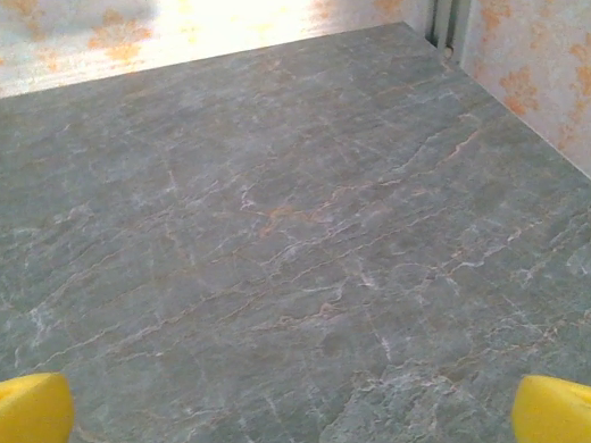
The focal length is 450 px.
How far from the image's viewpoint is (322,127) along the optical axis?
36.2 centimetres

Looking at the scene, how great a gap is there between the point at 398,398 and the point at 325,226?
0.115 meters

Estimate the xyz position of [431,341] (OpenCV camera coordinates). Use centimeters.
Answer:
(6.7, 6.0, 22.0)

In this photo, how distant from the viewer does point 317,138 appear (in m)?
0.352

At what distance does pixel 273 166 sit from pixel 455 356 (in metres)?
0.184

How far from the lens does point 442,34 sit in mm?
490

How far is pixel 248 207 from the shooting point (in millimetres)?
301

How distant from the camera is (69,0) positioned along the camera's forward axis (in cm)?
41.1

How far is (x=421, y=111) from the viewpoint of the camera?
0.366 metres

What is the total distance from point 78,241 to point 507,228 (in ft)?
0.892

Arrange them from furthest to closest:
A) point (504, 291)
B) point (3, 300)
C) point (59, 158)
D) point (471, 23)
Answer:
point (471, 23) → point (59, 158) → point (3, 300) → point (504, 291)

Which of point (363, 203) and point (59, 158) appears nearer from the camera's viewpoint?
point (363, 203)

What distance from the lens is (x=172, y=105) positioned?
40.8 centimetres

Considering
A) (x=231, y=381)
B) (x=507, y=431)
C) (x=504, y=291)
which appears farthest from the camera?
(x=504, y=291)

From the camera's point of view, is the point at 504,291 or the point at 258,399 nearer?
the point at 258,399

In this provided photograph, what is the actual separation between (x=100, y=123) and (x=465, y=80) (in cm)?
32.9

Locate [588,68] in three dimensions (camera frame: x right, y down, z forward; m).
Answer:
(0.227, -0.119, 0.345)

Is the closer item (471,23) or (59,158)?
(59,158)

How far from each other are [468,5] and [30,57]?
1.474 ft

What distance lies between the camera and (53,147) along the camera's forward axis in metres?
0.375

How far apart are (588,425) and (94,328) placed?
233 millimetres

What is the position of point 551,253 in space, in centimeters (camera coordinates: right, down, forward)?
(14.6, 1.8, 25.2)

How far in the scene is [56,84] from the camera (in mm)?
456
